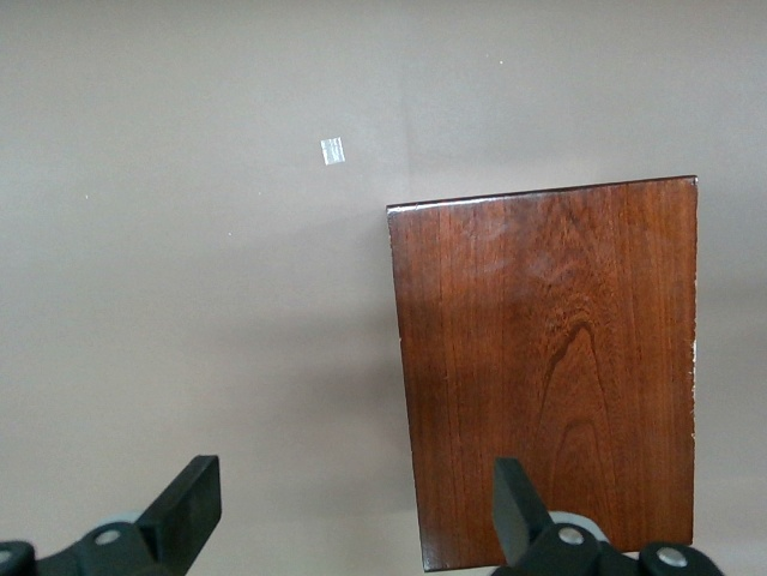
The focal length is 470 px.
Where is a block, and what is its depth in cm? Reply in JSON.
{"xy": [547, 300], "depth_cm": 39.2}
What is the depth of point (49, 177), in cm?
57.3
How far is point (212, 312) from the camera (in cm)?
60.4
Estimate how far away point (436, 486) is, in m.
0.42
